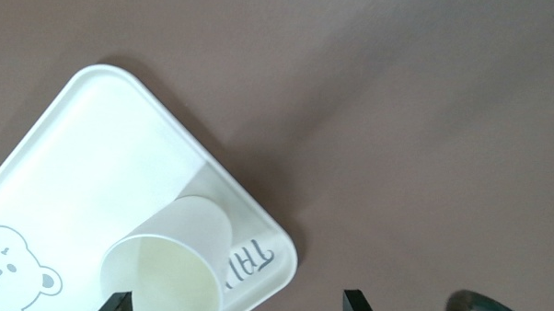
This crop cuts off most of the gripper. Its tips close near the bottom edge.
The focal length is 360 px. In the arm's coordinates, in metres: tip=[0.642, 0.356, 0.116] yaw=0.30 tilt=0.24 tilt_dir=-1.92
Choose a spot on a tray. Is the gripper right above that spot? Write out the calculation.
Tray: at (107, 156)
Going straight down, the gripper lands at: (268, 198)
Offset right in the picture ≈ -0.125 m
Offset up in the picture ≈ 0.032 m
Picture right, in the arm's axes = (cos(yaw), sin(yaw)) = (cos(0.30), sin(0.30)) = (0.955, 0.296)
Picture up, in the arm's axes = (-sin(yaw), cos(yaw)) = (-0.296, 0.955)
Move = offset right × picture right + offset up × picture up = -0.125 × (0.955, 0.296) + 0.032 × (-0.296, 0.955) = (-0.129, -0.006) m
New position = tip + move = (0.642, 0.356) + (-0.129, -0.006) = (0.513, 0.350) m
Distance to move = √((-0.129)² + (-0.006)²) = 0.129 m
Lined up (within 0.02 m)? 0.129 ≥ 0.02, so no
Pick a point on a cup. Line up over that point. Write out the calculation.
Cup: at (174, 238)
Going straight down, the gripper lands at: (268, 198)
Offset right in the picture ≈ -0.044 m
Offset up in the picture ≈ 0.007 m (measured parallel to the ground, though from here the point appears below the landing spot)
Picture right, in the arm's axes = (cos(yaw), sin(yaw)) = (cos(0.30), sin(0.30)) = (0.955, 0.296)
Picture up, in the arm's axes = (-sin(yaw), cos(yaw)) = (-0.296, 0.955)
Move = offset right × picture right + offset up × picture up = -0.044 × (0.955, 0.296) + 0.007 × (-0.296, 0.955) = (-0.044, -0.006) m
New position = tip + move = (0.642, 0.356) + (-0.044, -0.006) = (0.598, 0.350) m
Distance to move = √((-0.044)² + (-0.006)²) = 0.044 m
Lined up to begin with (within 0.02 m)? 0.044 ≥ 0.02, so no
